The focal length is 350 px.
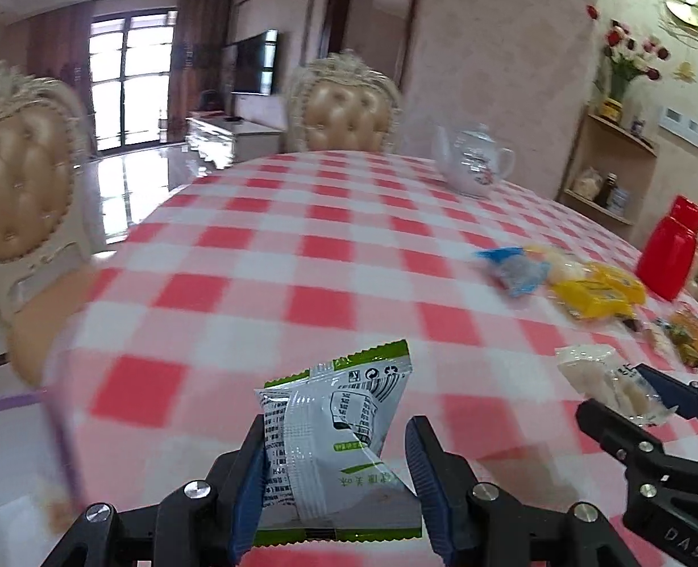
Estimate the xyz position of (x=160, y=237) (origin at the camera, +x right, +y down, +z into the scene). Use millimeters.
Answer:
(-210, -58, 353)

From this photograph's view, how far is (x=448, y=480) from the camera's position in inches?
3.03

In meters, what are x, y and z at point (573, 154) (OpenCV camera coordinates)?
(0.884, -0.543, 1.119)

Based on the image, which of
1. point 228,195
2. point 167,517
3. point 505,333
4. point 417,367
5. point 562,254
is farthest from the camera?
point 228,195

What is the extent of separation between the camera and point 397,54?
1791mm

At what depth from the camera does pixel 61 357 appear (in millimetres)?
198

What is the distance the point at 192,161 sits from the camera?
3.531 m

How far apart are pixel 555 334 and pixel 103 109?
5.301 meters

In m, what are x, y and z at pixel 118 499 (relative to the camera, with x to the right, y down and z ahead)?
(-0.118, 0.105, 0.123)

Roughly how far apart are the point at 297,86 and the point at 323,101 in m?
0.118

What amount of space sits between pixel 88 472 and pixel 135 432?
39 mm

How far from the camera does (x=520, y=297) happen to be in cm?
36.9

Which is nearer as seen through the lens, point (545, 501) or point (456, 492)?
point (456, 492)

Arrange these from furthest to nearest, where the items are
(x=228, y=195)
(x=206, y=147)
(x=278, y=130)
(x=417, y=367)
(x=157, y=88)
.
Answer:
(x=157, y=88) > (x=206, y=147) > (x=278, y=130) > (x=228, y=195) > (x=417, y=367)

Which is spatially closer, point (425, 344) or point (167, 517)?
point (167, 517)

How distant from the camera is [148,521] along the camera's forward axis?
0.189 feet

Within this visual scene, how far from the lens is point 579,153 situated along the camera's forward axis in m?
1.116

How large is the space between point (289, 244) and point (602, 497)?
371mm

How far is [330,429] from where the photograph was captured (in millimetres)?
94

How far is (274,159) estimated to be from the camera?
0.719 m

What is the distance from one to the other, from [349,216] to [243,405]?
334 millimetres

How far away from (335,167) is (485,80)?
1.120 m

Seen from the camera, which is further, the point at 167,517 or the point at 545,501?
the point at 545,501
